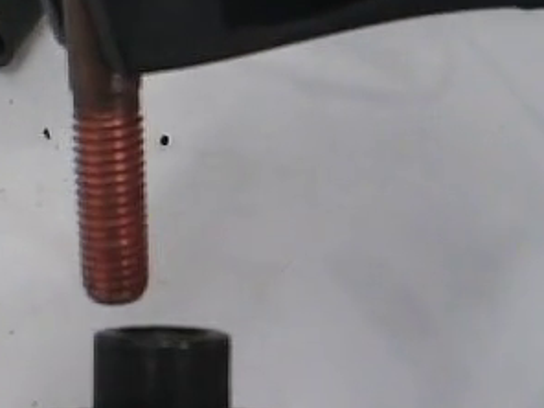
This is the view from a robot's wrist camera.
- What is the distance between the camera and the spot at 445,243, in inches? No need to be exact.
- It's about 13 in away.
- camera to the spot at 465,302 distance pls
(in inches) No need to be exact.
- Close to 13 in.
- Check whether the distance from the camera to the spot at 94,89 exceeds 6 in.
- No
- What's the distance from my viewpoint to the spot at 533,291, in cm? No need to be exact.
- The depth is 35 cm.
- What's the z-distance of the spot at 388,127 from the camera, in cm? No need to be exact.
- The spot at 388,127 sits about 35 cm away.
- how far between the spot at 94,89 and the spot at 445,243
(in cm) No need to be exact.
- They're about 24 cm apart.
